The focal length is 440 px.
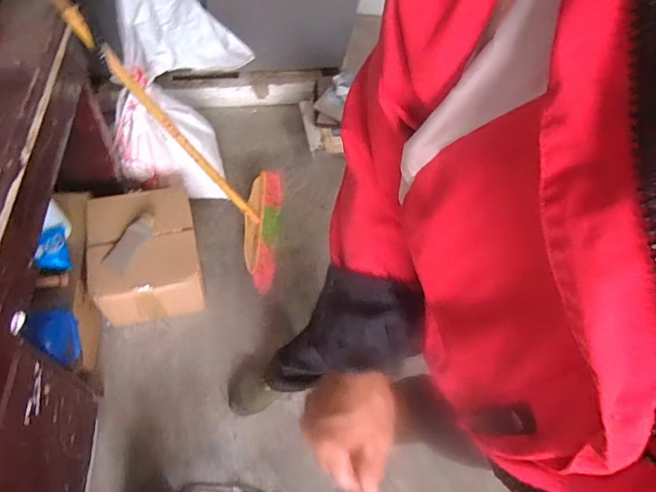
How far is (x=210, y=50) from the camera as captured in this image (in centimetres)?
86.9

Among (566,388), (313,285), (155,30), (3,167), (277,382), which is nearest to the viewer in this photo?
(566,388)

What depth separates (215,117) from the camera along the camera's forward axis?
155.7 cm

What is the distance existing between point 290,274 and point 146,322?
0.42m

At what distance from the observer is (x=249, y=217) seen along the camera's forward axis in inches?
46.61

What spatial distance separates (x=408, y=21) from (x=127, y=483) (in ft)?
3.63

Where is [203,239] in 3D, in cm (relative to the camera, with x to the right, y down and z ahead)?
(-37.5, -2.2, 124.7)

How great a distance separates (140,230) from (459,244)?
881 millimetres

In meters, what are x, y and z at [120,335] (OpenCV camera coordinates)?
(-0.554, 0.233, 1.107)

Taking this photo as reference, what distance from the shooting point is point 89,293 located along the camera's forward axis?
0.90 metres

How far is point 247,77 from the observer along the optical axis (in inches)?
59.02

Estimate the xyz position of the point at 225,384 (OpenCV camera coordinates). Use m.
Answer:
(-0.271, 0.350, 1.125)

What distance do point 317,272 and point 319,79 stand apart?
0.75 metres

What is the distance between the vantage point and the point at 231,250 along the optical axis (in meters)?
1.28

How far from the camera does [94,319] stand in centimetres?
108.3

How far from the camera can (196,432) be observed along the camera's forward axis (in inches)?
41.67

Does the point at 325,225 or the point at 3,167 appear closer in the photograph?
the point at 3,167

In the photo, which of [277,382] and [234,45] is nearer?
[234,45]

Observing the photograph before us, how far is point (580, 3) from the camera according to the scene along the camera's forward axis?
0.12 metres

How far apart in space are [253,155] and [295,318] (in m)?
0.60

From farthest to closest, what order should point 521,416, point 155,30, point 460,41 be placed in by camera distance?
point 155,30 > point 521,416 > point 460,41

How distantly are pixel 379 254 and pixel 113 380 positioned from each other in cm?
96.5
